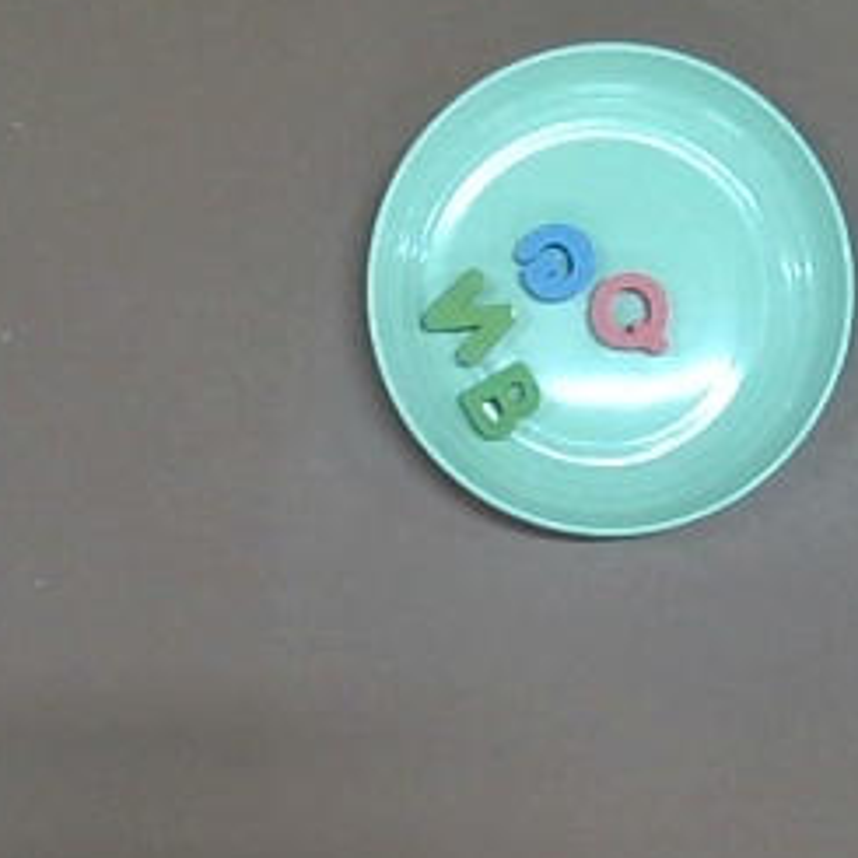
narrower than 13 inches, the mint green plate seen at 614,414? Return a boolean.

True

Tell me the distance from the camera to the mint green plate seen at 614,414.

About 22.4 inches from the camera.

